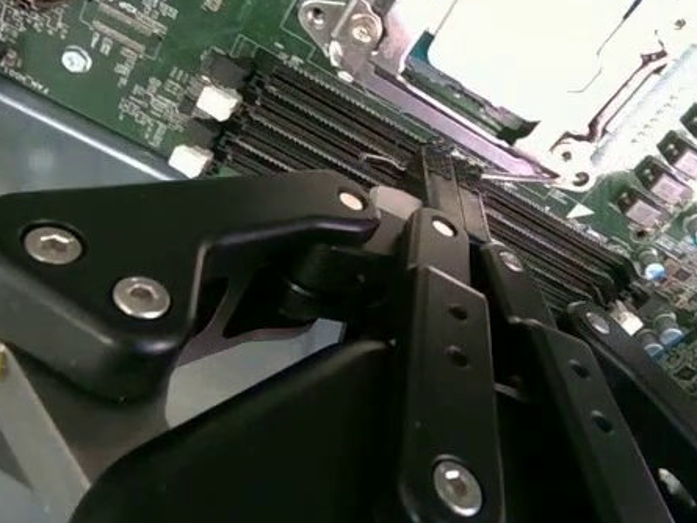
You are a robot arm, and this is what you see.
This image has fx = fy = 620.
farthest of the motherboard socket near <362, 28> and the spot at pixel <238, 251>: the motherboard socket near <362, 28>
